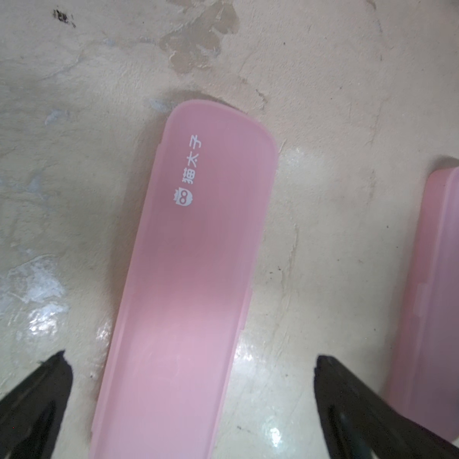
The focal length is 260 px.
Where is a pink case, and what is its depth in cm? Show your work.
Pixel: (182, 313)
Opposite edges: (128, 274), (248, 303)
Span in pixels = √((248 - 128)² + (303 - 274)²) = 123 px
True span ≈ 7.4 cm
Distance = focal length · true span / span in pixels = 260 · 7.4 / 123 = 15.6 cm
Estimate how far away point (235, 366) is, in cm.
17.5
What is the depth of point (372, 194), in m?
0.20
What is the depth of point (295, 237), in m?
0.18
